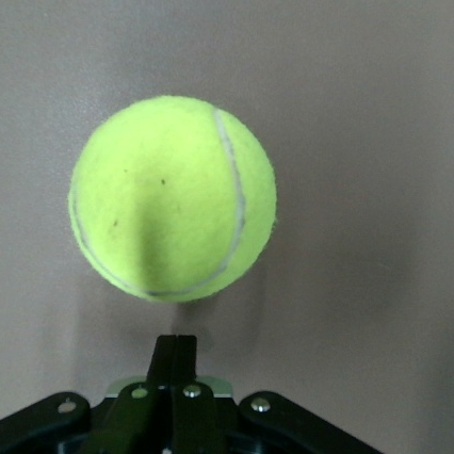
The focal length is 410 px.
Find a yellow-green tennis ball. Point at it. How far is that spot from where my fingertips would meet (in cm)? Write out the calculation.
Where the fingertips would meet: at (175, 359), depth ~ 16.4 cm
Yellow-green tennis ball: at (173, 193), depth ~ 10.6 cm
Forward = object depth - fingertip depth = 10.6 - 16.4 = -5.8 cm
Right of the fingertips ~ 0.3 cm
Down from the fingertips ~ -6.5 cm
Distance = sqrt(forward**2 + right**2 + down**2) = sqrt((-5.8)**2 + 0.3**2 + (-6.5)**2) = 8.7 cm
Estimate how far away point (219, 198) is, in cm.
10.9
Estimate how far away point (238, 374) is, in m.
0.169
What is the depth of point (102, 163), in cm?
11.0
